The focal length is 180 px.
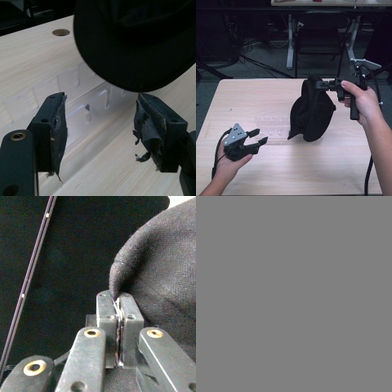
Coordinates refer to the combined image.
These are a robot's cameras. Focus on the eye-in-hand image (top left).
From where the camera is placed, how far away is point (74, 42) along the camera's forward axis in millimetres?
461

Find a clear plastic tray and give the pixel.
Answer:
(39,96)

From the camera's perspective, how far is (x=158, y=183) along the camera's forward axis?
0.218 meters

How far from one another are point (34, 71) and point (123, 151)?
238mm

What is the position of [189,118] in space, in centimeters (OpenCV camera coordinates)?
(15.0, 3.4, 29.9)

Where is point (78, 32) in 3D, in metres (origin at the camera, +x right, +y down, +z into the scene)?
(-0.023, -0.077, 0.205)

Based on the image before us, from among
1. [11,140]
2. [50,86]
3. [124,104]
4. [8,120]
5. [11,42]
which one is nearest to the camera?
[11,140]

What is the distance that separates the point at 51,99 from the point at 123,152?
176 mm

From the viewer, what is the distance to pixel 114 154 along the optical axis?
240 mm

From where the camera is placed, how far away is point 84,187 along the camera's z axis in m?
0.206

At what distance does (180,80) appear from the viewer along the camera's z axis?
0.375 metres

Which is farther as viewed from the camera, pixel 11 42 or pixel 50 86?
pixel 11 42

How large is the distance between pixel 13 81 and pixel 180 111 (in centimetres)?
30.9

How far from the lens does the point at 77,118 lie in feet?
0.690

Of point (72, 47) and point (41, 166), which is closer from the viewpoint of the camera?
point (41, 166)

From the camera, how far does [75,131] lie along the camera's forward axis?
8.96 inches

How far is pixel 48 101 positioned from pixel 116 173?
16.6 centimetres

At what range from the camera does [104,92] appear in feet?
0.744
